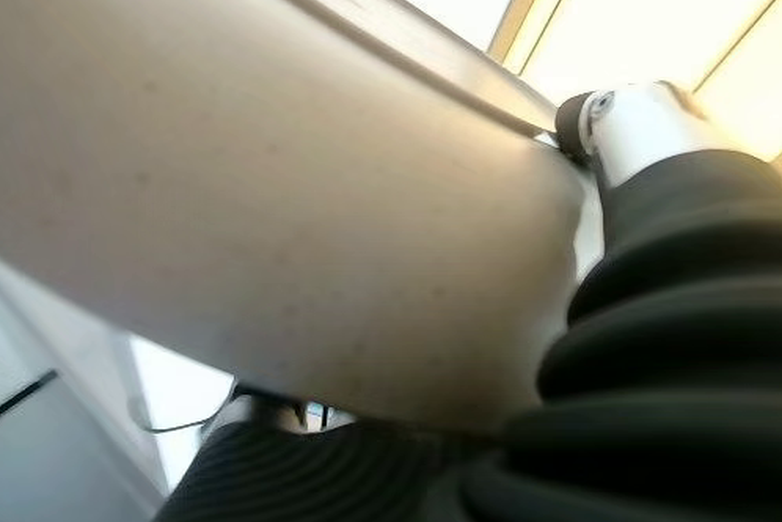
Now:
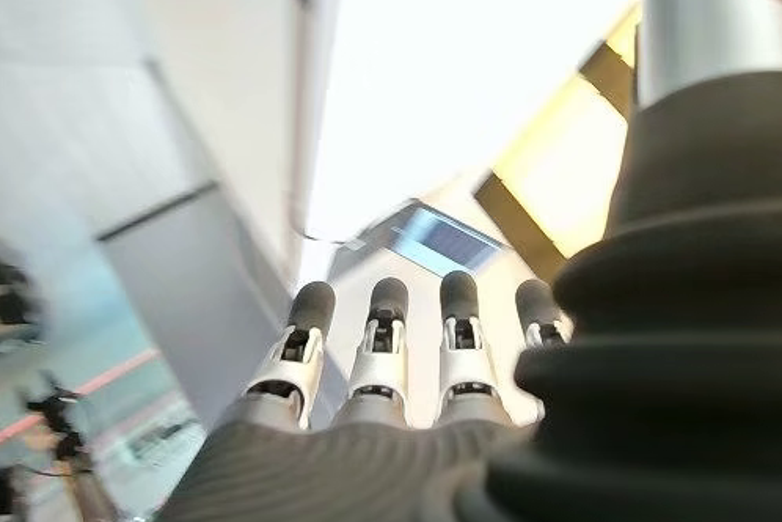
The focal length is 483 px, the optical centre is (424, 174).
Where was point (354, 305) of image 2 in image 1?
hidden
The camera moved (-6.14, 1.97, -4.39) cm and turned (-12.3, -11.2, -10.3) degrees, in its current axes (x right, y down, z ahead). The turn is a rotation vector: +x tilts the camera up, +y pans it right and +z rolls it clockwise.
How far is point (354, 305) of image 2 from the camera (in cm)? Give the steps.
Same point in image 1: hidden, so can't triangulate
Depth ~ 107.6 cm
